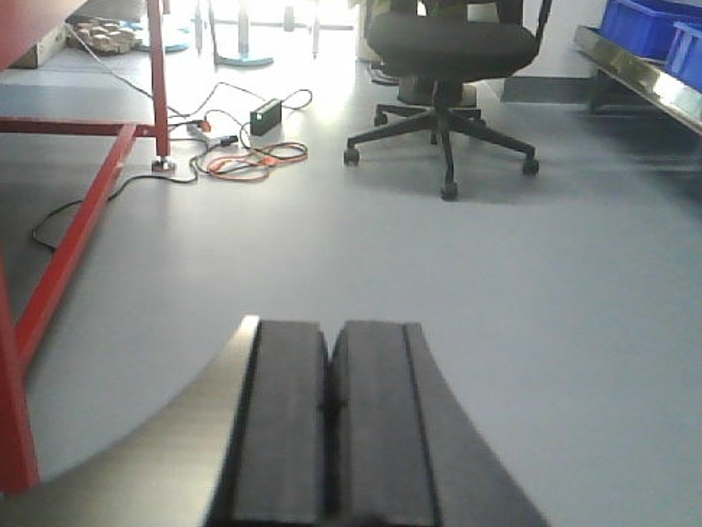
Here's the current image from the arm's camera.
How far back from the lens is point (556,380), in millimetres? around 1502 millimetres
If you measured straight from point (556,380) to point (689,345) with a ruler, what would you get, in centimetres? around 36.4 centimetres
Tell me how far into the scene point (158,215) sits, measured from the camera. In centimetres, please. around 192.2 centimetres
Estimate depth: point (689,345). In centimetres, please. around 164.6 centimetres
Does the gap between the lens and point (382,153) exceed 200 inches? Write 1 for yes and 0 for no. 0
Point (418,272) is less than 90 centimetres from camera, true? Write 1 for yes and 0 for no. 0
